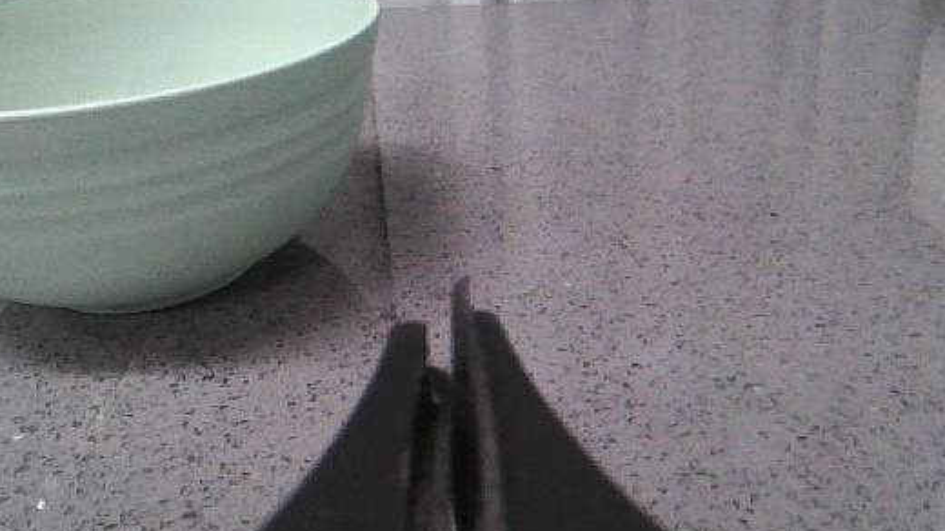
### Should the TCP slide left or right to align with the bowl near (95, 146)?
left

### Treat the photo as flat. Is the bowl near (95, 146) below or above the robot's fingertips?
above

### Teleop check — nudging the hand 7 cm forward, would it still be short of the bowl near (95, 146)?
yep

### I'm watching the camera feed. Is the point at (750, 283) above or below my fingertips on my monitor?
above

